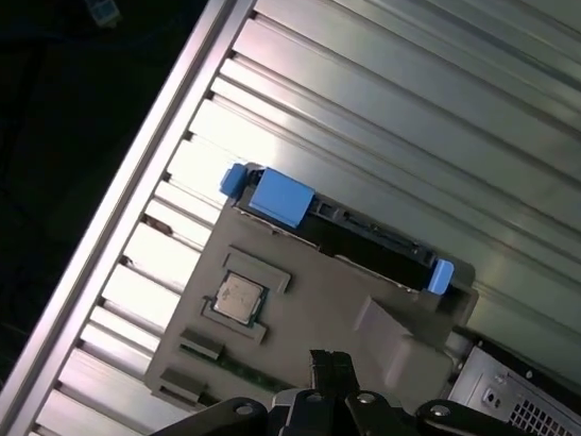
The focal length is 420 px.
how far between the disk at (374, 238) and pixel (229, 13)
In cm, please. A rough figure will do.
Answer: 27 cm
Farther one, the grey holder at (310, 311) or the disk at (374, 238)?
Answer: the grey holder
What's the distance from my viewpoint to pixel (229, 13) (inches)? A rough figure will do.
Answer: 14 in
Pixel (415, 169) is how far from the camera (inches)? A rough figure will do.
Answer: 14 in
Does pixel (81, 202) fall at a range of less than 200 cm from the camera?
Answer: yes
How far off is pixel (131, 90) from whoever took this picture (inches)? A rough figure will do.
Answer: 46 in
